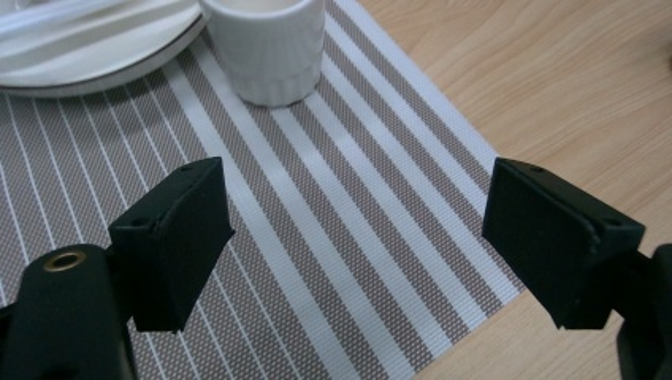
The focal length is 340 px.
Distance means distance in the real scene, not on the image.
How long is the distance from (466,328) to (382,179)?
0.088 m

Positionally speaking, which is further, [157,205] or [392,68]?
[392,68]

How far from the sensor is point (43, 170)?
0.620ft

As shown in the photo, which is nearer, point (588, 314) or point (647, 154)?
point (588, 314)

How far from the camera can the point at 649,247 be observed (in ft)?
0.621

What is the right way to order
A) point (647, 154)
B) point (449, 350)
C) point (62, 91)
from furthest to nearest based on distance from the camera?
point (647, 154) > point (62, 91) > point (449, 350)

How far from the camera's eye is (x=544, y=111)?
226 mm

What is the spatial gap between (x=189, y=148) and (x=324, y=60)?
0.349ft

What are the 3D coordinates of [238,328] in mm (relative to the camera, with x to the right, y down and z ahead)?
(-45, 65, 161)

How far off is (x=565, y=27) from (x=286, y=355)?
30.4 centimetres

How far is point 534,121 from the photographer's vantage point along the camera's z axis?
0.730 feet

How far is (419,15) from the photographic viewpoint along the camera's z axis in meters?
0.260

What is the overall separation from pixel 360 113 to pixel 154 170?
0.414 feet

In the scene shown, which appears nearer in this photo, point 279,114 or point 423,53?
point 279,114

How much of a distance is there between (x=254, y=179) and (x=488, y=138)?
14.6 centimetres

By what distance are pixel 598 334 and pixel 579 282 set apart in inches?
5.38

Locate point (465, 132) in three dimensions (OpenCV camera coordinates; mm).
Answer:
(82, -36, 215)

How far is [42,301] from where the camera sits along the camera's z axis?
0.182 ft

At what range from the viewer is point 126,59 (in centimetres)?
21.9

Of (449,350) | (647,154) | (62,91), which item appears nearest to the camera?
(449,350)

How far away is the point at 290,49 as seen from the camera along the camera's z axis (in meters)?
0.175

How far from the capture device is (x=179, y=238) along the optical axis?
74 millimetres

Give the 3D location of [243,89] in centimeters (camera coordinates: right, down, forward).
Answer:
(-5.4, -5.9, 20.2)
